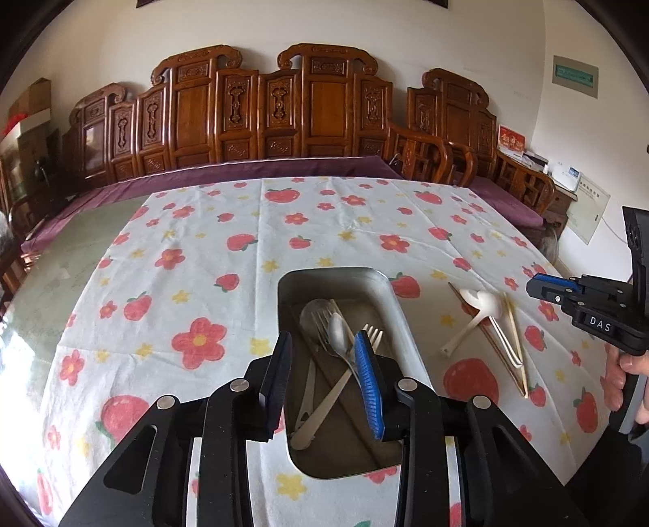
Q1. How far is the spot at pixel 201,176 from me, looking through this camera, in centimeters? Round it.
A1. 93

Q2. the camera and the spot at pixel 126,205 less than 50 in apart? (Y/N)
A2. Y

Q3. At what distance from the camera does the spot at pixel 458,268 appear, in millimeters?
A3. 385

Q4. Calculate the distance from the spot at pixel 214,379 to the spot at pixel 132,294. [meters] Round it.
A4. 0.21

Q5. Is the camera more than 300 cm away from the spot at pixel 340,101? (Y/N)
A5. N

